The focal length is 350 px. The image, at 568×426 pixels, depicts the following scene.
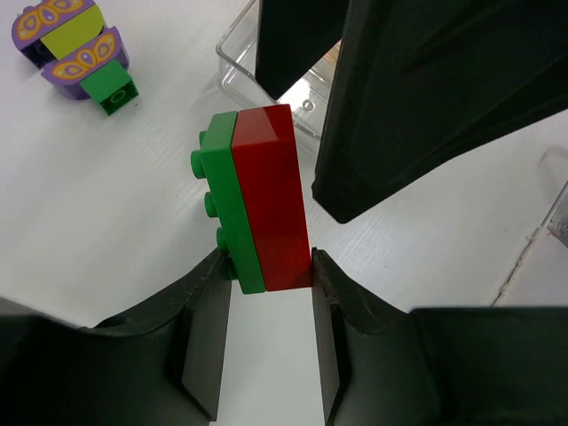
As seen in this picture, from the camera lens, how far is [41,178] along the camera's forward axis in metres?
0.267

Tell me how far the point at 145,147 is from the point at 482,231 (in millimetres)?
336

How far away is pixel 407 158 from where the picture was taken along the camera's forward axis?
0.237 ft

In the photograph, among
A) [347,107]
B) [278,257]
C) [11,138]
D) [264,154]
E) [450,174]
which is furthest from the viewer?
[450,174]

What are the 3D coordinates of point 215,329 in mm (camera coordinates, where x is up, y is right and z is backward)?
(-37, -23, -111)

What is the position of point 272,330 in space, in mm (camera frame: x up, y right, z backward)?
(-102, -13, -303)

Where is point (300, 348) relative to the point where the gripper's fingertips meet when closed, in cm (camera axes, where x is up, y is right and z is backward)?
(-10.1, 1.8, -15.9)

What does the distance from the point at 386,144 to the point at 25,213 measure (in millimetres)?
294

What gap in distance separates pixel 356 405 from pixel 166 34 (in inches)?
12.54

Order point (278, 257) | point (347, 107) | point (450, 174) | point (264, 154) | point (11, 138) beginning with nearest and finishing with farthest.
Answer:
1. point (347, 107)
2. point (264, 154)
3. point (278, 257)
4. point (11, 138)
5. point (450, 174)

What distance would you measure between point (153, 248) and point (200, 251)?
3.7 cm

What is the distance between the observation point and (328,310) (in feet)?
0.272

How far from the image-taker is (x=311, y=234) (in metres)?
0.316

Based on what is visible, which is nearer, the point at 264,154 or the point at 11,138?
the point at 264,154

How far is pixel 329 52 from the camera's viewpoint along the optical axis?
328 millimetres

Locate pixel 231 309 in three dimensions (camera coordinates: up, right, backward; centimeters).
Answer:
(-8.2, -4.8, -29.6)

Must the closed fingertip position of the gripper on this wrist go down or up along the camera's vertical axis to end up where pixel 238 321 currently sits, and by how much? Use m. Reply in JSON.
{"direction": "down", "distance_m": 0.074}

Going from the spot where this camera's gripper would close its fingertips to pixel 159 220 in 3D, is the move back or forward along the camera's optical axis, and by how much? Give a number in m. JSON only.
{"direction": "forward", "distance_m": 0.137}

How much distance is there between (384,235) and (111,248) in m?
0.241

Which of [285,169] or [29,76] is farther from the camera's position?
[29,76]

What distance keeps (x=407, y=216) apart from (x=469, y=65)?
11.46 inches

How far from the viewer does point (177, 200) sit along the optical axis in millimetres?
290

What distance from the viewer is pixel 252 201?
112 millimetres

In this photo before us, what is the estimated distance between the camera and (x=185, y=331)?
7.8 centimetres

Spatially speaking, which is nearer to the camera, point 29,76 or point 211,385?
point 211,385

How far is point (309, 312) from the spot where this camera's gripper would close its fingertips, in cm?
17.9

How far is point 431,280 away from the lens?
0.342m
